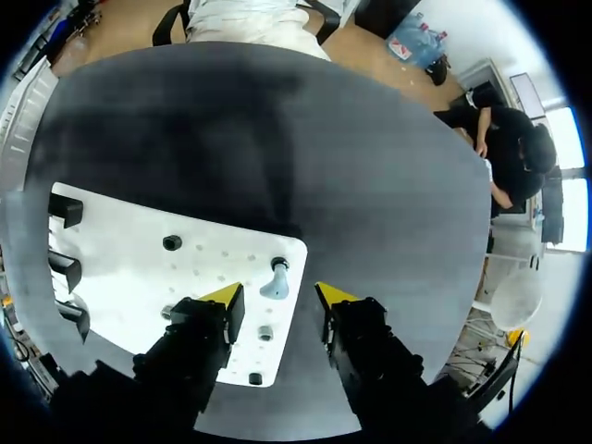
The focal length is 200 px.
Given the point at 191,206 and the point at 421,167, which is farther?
the point at 421,167

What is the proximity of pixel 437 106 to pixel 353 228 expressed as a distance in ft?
6.023

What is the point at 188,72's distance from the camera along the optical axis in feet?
0.445

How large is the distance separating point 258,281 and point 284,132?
120 millimetres

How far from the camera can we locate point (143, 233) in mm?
126

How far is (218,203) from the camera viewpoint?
14.3 cm

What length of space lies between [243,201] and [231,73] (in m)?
0.124

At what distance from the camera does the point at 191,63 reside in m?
0.136

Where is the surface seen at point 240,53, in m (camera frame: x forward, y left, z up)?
(0.144, 0.046, 0.166)

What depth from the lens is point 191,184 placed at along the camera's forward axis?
13.9cm

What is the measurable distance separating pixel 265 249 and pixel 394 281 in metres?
0.136

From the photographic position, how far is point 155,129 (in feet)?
0.435

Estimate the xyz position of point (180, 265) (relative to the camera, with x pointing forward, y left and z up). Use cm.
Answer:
(13.1, 8.0, -3.8)

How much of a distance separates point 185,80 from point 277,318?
0.230m

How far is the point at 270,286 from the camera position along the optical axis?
4.44 inches

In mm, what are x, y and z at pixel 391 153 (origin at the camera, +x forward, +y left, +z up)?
(169, -106, 63)

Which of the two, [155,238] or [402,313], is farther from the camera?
[402,313]

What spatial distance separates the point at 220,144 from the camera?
0.143 m

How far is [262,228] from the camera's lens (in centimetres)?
14.9

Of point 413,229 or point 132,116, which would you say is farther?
point 413,229
